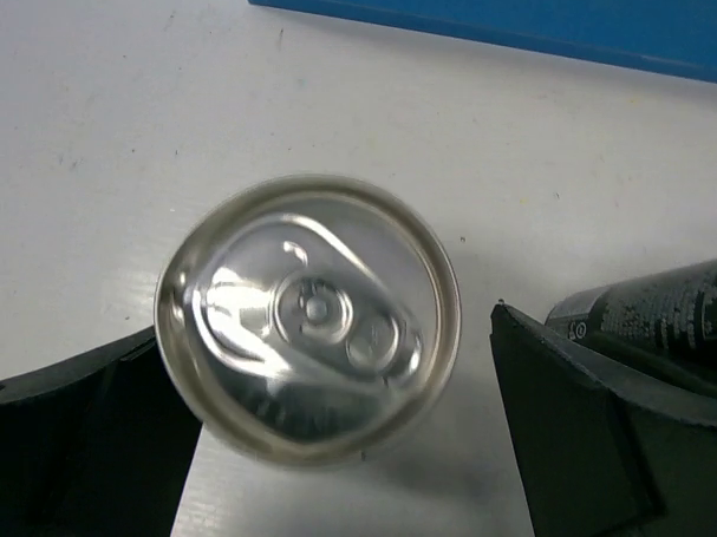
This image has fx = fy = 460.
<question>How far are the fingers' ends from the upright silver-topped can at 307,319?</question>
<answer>5.6 centimetres.</answer>
